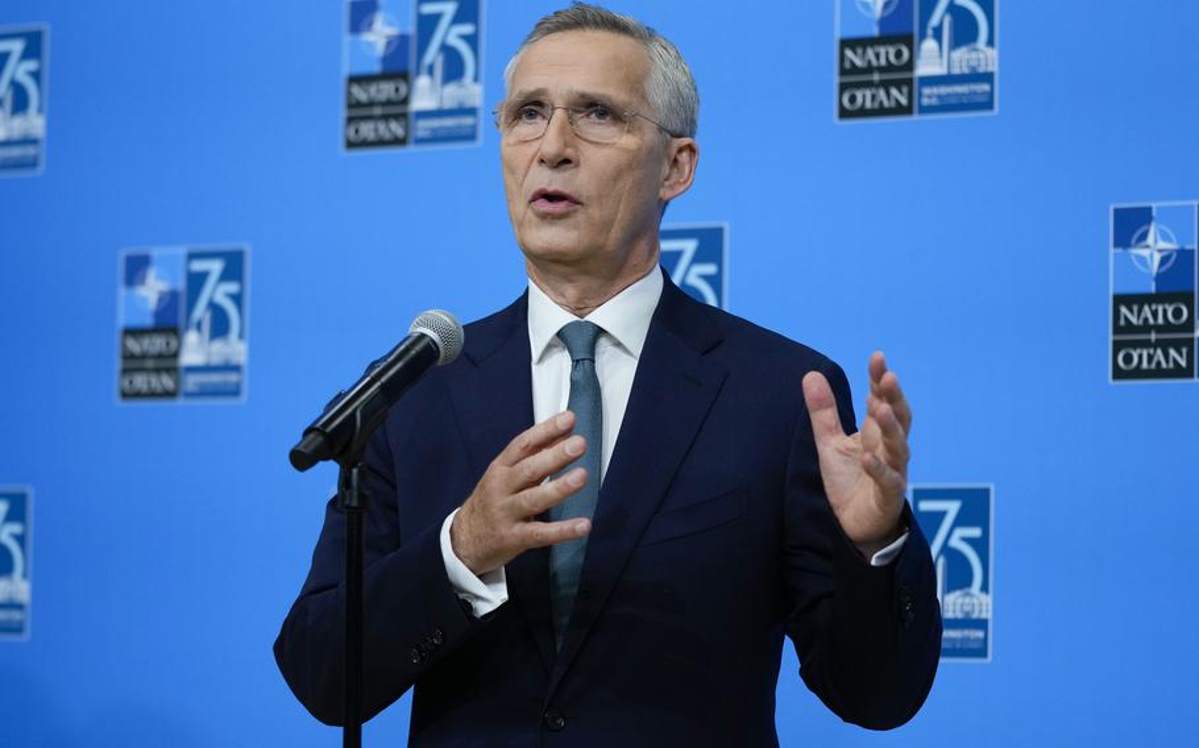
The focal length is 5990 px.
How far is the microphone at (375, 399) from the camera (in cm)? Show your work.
Edges: (454, 315), (299, 472)
True span parallel to the image plane: about 17.3 cm
Span in the image = sqrt((454 - 299)^2 + (472 - 315)^2) = 221 px
Depth = focal length * true span / span in the image = 5990 * 17.3 / 221 = 468.9 cm
